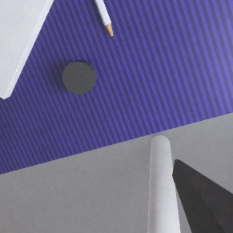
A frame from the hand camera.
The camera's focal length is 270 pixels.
Where along the depth axis is the cap at (79, 77), counting from the camera? Answer in inches. Leave out the unit. 15.9
Where along the depth axis is pixel (13, 60), counting from the camera? Answer in inches. Leave out the unit. 16.0
Where along the depth axis is pixel (134, 196), counting from the camera? Answer in inches. Leave out the unit. 58.0
Where along the depth axis is pixel (228, 144), counting from the camera? Answer in inches. Leave out the unit. 51.5
Where along the depth axis is pixel (73, 90), counting from the camera? Answer in inches. Leave out the unit. 16.2
